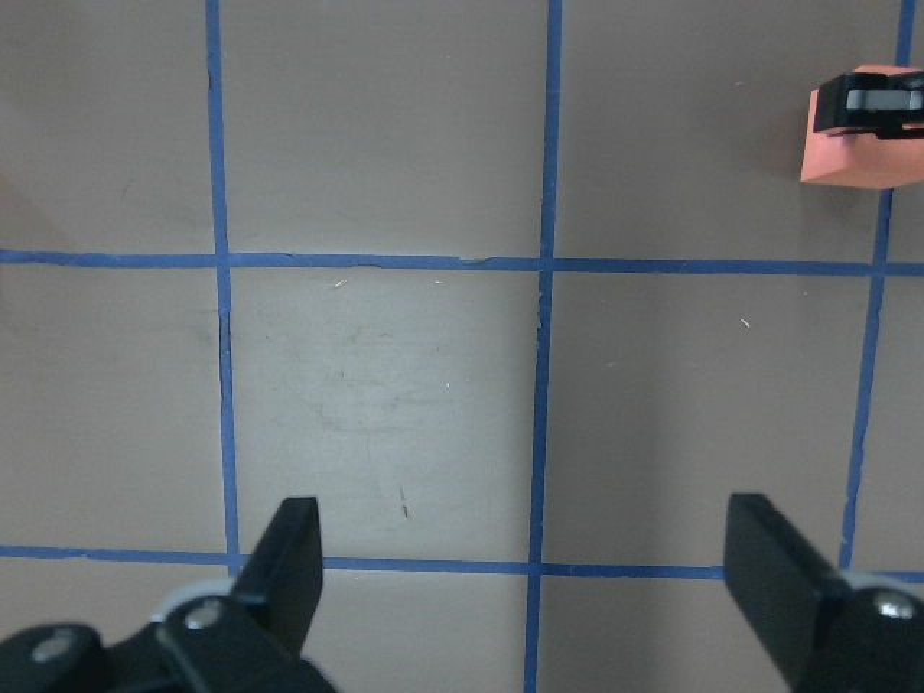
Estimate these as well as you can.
My fingers vs the orange block at [842, 159]: how far apart, left to right? Answer: 0.212 m right
Does the TCP fall short of the orange block at [842, 159] after 0.1 m along its heading? Answer: Yes
